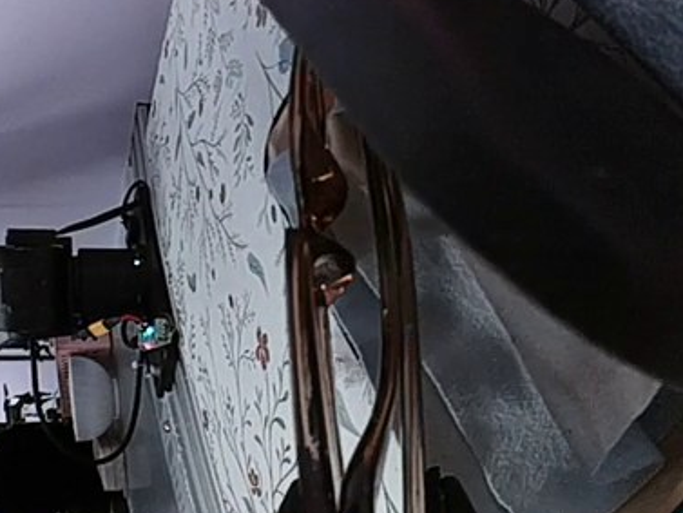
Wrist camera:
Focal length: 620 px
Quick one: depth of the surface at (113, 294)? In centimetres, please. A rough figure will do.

Around 48 cm

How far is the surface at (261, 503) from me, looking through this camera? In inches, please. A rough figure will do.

Around 12 in

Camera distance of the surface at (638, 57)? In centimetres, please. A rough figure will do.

Around 7 cm

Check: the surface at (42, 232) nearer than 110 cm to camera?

Yes

